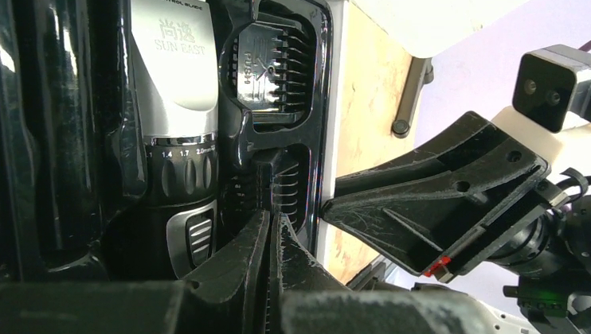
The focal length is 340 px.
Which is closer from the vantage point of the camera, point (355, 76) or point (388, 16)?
point (388, 16)

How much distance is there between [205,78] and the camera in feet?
0.392

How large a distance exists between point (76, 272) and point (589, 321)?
341 mm

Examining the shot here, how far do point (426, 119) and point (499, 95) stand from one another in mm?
149

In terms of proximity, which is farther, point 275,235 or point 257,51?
point 257,51

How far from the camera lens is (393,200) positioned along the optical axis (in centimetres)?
20.4

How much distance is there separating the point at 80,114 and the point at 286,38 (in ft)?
0.324

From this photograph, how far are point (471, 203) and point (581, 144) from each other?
82 millimetres

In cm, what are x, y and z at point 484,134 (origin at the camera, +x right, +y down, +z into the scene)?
(12.0, -2.0, 21.7)

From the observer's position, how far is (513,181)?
19.9 cm

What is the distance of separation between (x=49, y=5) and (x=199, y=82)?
0.049 m

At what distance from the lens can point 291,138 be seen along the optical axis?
0.165 m

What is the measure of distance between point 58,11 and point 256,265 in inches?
2.99

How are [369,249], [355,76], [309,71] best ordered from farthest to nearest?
1. [369,249]
2. [355,76]
3. [309,71]

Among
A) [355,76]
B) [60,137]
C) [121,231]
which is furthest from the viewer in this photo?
[355,76]

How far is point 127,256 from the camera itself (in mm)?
110

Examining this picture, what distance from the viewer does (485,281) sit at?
0.725 m

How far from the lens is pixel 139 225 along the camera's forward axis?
0.355 ft

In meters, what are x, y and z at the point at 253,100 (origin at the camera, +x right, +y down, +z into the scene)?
(-0.018, -0.028, 0.145)

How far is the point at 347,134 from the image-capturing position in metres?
0.387

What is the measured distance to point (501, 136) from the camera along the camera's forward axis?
0.211 m

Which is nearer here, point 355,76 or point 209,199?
point 209,199

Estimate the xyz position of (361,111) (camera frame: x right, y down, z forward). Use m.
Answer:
(0.079, -0.067, 0.415)
